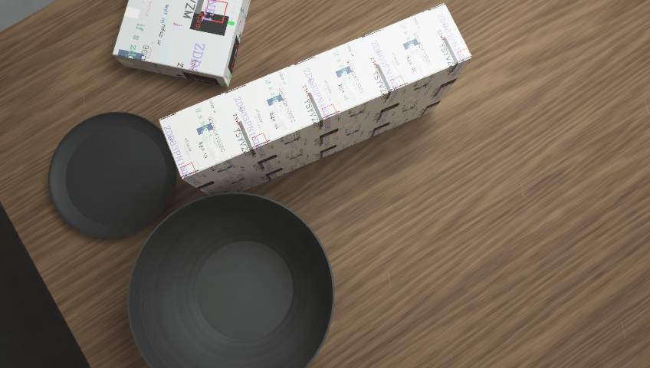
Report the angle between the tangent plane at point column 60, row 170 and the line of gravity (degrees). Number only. 67
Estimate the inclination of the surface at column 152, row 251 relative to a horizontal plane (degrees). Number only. 79
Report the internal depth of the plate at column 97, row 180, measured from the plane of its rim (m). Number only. 0.007
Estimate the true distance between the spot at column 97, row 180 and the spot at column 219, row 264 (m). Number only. 0.154
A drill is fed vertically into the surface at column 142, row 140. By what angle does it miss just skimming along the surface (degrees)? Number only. 90
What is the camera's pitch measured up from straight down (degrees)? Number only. 9
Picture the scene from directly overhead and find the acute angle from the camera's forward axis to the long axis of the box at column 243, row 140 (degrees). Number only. 65
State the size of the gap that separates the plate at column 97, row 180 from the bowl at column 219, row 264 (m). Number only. 0.041
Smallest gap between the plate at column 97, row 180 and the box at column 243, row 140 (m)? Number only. 0.024
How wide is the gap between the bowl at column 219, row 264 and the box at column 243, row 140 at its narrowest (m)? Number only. 0.005
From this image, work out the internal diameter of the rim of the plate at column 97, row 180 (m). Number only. 0.128
